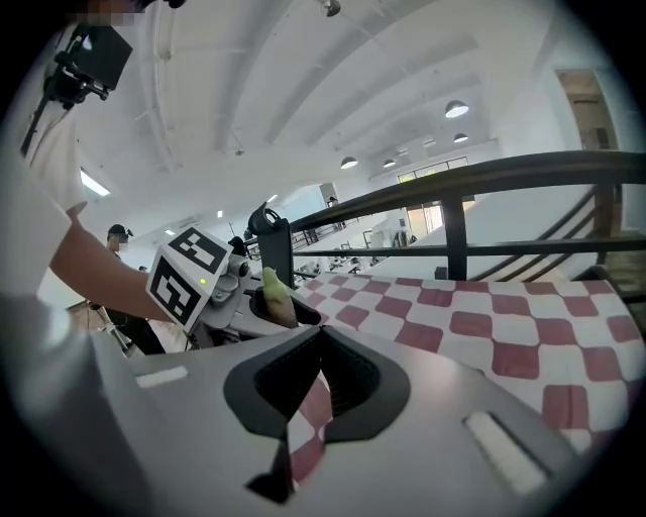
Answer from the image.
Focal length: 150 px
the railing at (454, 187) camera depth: 30.6 cm
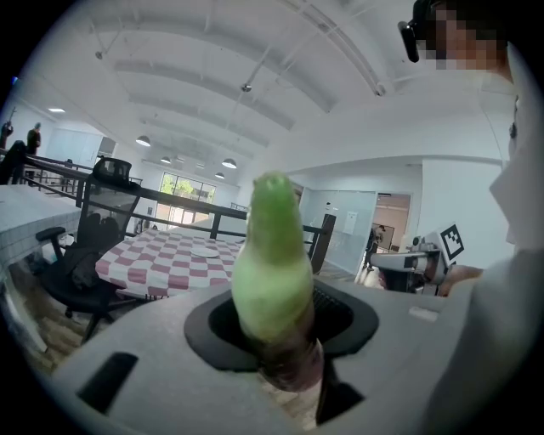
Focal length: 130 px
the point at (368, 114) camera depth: 155.9 cm
